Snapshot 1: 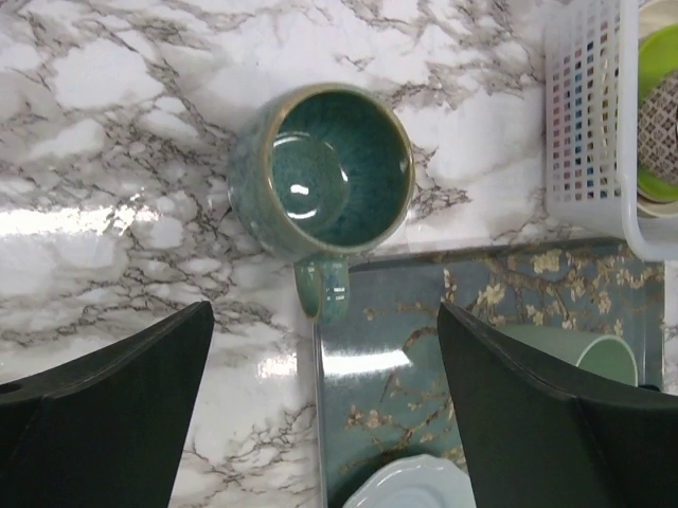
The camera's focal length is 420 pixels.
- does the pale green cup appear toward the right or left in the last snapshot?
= right
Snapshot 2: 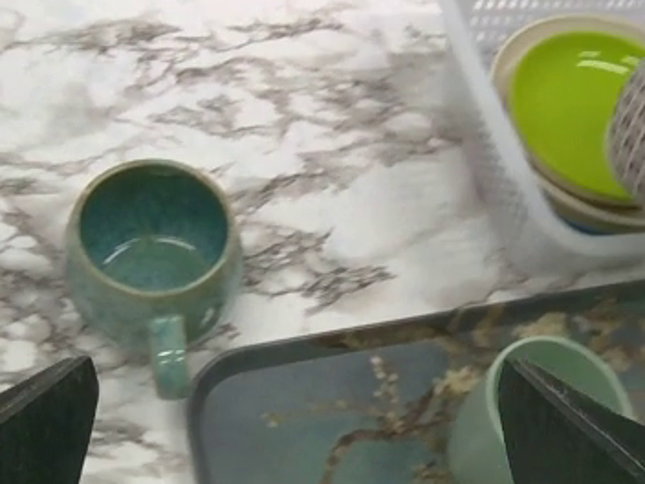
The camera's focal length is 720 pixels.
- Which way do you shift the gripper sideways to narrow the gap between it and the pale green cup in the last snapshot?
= right
